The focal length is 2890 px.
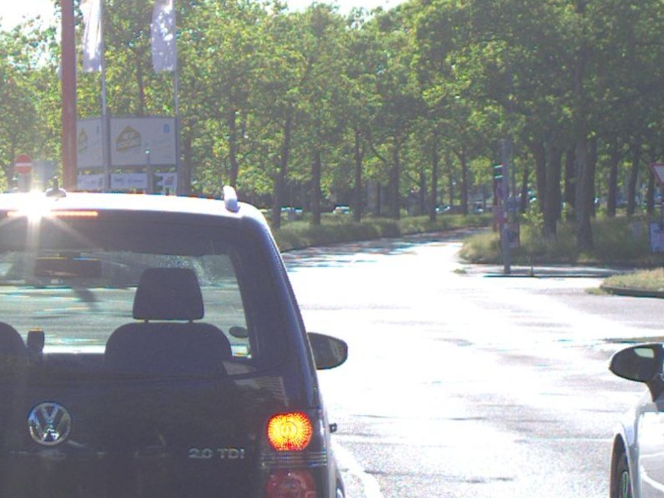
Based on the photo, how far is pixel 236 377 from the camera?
8045 millimetres

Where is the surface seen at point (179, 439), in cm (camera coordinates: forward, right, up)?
(800, -42, -52)

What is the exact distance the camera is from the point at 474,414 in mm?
24656

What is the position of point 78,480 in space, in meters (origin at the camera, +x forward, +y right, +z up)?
(7.98, -0.70, -0.64)

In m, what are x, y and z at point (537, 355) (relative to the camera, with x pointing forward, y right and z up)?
(35.60, 2.50, -1.29)

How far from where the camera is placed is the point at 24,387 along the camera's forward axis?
9707 millimetres

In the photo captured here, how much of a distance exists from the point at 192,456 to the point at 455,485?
9585 mm

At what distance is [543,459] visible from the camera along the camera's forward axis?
1947cm

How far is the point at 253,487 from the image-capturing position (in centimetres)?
794

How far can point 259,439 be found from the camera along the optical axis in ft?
26.2

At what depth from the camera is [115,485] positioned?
8048mm

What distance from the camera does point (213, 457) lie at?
7927 mm

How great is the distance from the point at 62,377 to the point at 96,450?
1.95 meters

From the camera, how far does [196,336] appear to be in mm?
8020

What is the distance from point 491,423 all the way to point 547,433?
106cm

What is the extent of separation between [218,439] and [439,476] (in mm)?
10240
